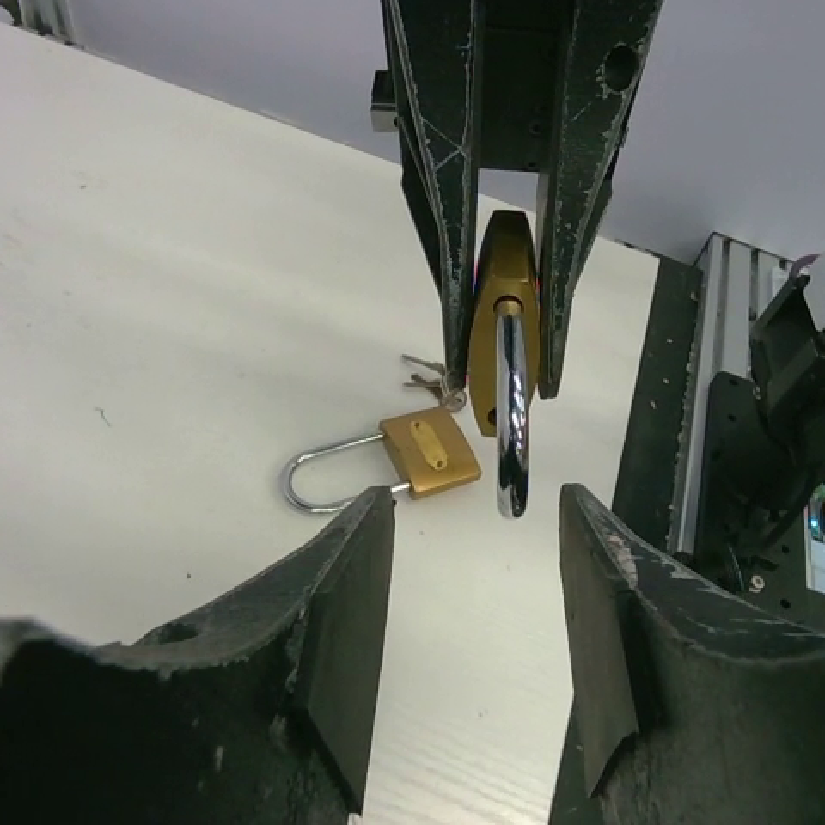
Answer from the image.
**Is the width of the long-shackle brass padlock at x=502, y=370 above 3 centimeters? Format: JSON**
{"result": false}

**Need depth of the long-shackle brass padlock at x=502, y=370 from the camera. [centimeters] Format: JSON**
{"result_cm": 14.5}

